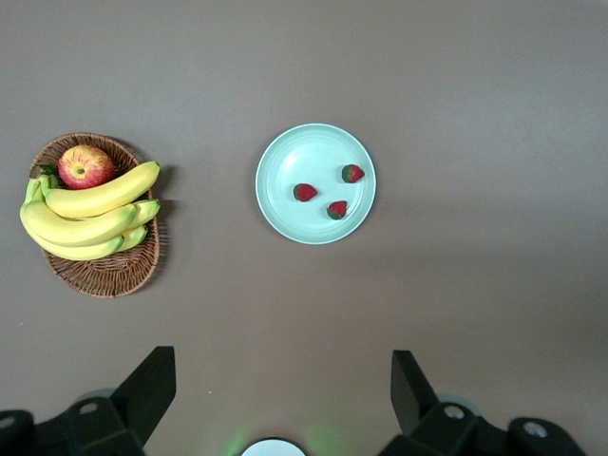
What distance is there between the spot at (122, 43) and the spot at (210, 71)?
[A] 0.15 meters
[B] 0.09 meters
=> A
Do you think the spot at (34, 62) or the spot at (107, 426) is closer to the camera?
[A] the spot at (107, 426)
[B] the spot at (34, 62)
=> A
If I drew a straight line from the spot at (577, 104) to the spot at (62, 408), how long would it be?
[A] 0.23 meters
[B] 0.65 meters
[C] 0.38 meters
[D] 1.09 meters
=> D
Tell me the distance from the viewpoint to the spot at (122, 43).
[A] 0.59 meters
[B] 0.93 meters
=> A
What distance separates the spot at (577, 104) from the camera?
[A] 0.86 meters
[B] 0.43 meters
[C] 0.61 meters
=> C
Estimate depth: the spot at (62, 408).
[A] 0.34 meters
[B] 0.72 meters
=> B
